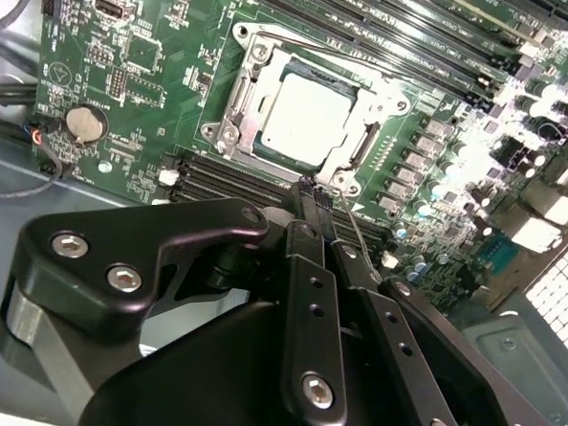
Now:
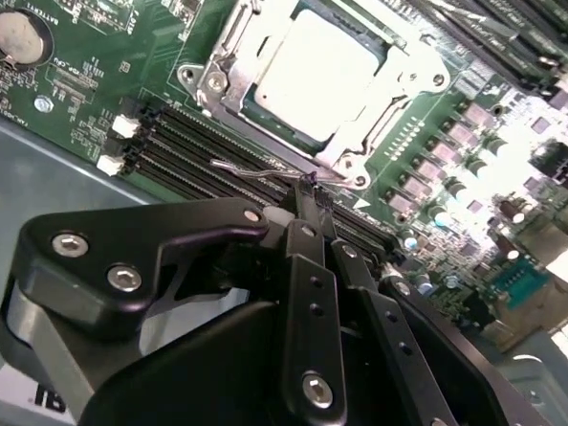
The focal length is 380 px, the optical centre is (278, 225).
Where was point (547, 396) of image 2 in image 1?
[520, 342]
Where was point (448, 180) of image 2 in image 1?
[425, 179]
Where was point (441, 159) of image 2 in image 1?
[414, 165]
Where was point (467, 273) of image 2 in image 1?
[454, 250]
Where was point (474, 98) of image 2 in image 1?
[433, 114]
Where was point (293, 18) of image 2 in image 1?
[281, 81]
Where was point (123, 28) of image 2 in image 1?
[157, 104]
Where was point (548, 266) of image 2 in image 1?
[513, 239]
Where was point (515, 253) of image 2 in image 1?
[489, 230]
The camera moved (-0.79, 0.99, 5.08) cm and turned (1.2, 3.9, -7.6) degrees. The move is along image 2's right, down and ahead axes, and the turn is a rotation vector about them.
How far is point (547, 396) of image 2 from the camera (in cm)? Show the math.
In image 1: (520, 342)
Lens distortion: small
Without the rotation = (520, 342) rotated by (-1.2, -3.9, 7.6) degrees = (470, 375)
Shift in x = 470 − 547 = -77 px
Pixels from centre = 470 − 278 = 192 px
Depth = (focal length × move right − pixels from centre × move ahead) / shift = (380 × (-0.79) − 192 × 5.08) / (-77) = (-300.2 − 975.36) / (-77) = -1275.56 / (-77) = 16.6 cm
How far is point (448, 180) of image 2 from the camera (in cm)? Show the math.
In image 1: (425, 179)
Lens distortion: small
Without the rotation = (425, 179) rotated by (-1.2, -3.9, 7.6) degrees = (400, 206)
Shift in x = 400 − 448 = -48 px
Pixels from centre = 400 − 278 = 122 px
Depth = (focal length × move right − pixels from centre × move ahead) / shift = (380 × (-0.79) − 122 × 5.08) / (-48) = (-300.2 − 619.76) / (-48) = -919.96 / (-48) = 19.2 cm
